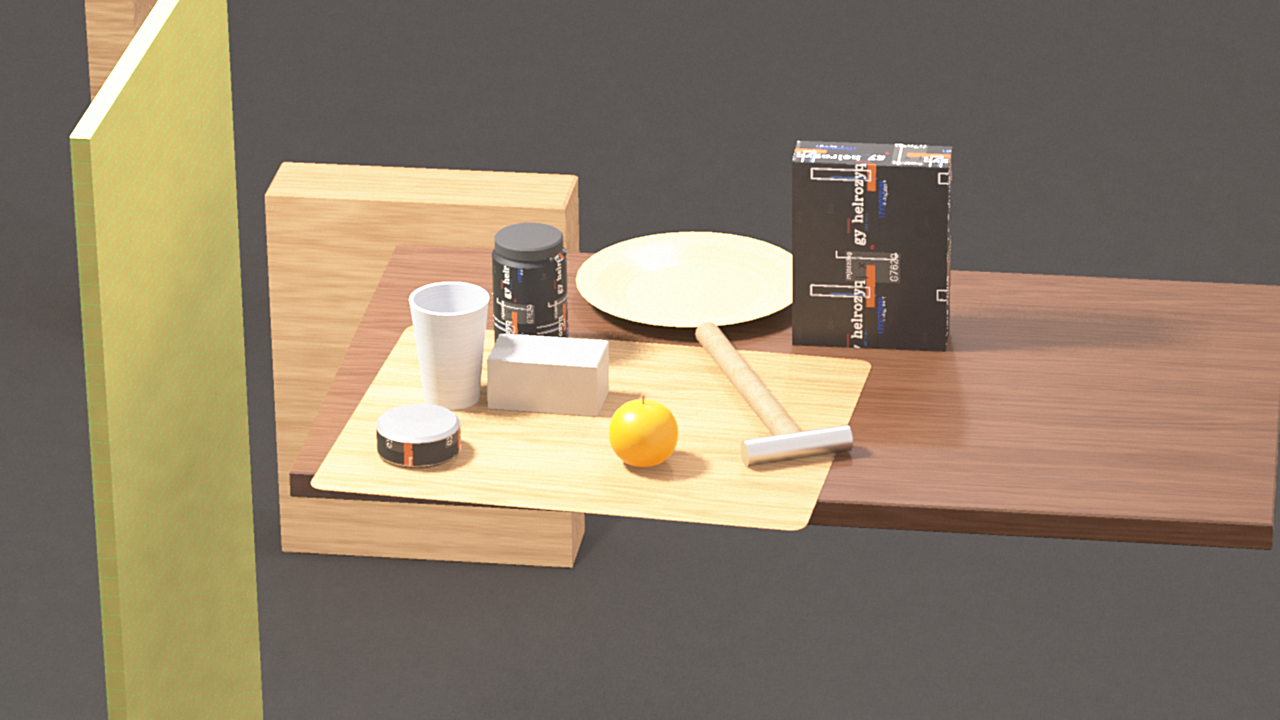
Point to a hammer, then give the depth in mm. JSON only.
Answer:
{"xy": [769, 411], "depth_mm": 4971}

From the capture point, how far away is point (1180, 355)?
5138 mm

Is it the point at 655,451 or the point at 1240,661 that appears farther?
the point at 1240,661

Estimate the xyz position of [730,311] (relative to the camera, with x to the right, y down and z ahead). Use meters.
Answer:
(0.097, -0.052, 5.243)

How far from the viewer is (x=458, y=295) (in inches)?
198.93

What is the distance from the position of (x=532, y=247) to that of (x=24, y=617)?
69.43 inches

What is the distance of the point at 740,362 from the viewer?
5.07 metres

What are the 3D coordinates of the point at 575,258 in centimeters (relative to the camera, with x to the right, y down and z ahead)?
(-7.1, -11.1, 538.4)

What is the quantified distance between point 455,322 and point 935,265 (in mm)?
514

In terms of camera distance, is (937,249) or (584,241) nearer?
(937,249)

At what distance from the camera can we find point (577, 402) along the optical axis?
501.4 centimetres

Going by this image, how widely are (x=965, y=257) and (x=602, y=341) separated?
2.68 metres

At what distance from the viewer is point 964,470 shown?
16.072 feet

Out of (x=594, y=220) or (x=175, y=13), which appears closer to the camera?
(x=175, y=13)

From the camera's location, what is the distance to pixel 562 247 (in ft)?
16.74

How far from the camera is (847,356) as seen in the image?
5.15 metres

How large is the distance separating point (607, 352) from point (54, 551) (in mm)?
1932

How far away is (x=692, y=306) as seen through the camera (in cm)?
525.5

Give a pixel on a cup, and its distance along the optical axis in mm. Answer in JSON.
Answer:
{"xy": [450, 341], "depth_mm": 4996}
